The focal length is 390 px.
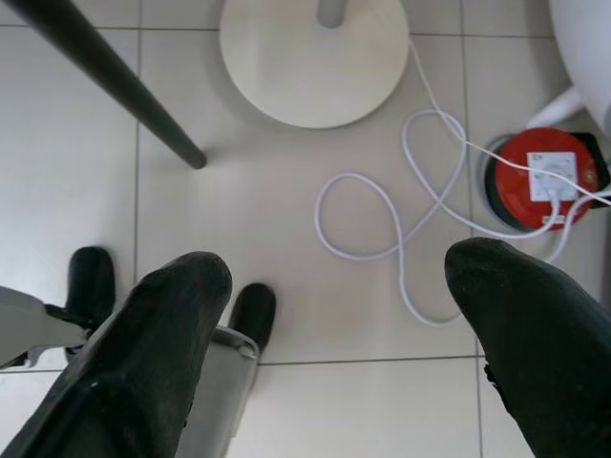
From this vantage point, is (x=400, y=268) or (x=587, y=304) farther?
(x=400, y=268)

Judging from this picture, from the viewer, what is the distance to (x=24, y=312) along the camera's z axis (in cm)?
44.5

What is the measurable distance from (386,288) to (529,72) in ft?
1.67

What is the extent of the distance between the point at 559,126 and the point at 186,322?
0.82m

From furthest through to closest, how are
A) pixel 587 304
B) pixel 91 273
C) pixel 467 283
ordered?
pixel 91 273, pixel 467 283, pixel 587 304

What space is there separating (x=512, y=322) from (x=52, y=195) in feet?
2.39

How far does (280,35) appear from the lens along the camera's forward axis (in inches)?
25.66

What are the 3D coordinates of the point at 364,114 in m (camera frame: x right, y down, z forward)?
(0.100, -0.187, 0.656)

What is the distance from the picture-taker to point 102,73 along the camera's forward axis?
29.6cm

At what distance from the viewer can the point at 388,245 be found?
0.67 m

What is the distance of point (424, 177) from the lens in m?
0.69

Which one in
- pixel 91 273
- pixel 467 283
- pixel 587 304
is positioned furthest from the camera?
pixel 91 273

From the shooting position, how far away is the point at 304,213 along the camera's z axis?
0.67m

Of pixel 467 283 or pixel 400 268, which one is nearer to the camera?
pixel 467 283

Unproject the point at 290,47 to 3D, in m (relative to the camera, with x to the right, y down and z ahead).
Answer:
(-0.025, -0.301, 0.652)

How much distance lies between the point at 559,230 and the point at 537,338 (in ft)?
2.45

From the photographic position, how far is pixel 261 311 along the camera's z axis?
639 millimetres

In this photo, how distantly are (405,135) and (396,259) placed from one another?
223 millimetres

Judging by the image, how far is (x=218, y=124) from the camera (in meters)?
0.67

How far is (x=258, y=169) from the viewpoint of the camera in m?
0.67

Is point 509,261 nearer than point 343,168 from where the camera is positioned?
Yes

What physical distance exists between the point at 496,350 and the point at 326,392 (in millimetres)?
626

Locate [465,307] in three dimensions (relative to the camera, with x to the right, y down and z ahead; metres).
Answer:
(0.040, 0.021, 0.095)
